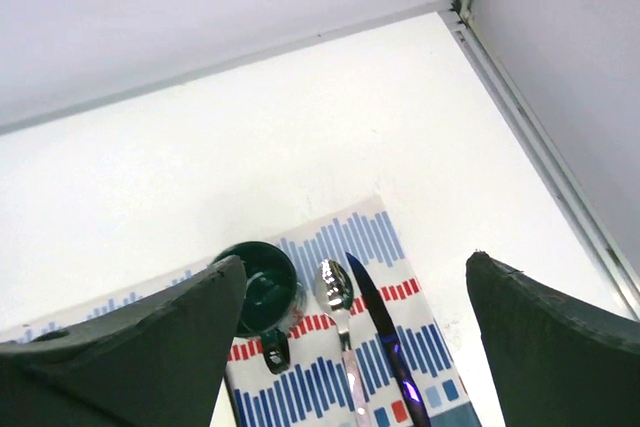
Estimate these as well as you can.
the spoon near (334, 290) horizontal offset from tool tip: 2.7 cm left
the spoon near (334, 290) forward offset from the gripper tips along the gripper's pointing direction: 11.7 cm
